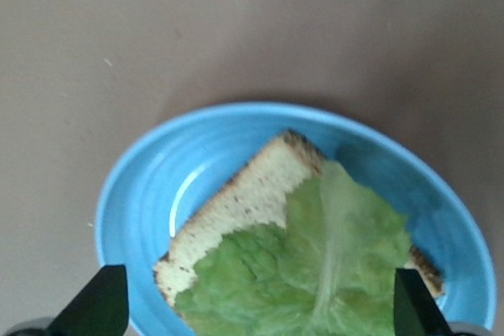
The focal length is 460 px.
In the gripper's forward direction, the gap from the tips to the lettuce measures 55mm.
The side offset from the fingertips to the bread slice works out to 9mm left.
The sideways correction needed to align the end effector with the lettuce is 8mm right.
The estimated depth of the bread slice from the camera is 216mm.
